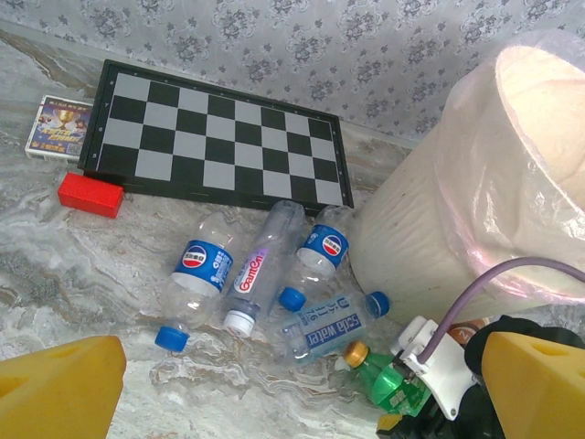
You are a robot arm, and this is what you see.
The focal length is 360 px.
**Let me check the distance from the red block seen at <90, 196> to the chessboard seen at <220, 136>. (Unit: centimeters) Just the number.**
18.1

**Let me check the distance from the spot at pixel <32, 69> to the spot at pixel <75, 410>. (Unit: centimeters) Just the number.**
56.3

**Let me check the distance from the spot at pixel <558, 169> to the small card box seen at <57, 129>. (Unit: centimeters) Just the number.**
64.4

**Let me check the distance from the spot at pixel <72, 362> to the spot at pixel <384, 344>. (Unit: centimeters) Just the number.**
46.9

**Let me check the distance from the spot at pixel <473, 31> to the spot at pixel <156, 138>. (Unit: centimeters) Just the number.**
49.5

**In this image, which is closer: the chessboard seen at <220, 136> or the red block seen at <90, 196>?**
red block

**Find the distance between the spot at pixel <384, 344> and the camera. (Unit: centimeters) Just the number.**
49.0

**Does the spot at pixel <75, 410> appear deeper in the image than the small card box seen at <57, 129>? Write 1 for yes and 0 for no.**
0

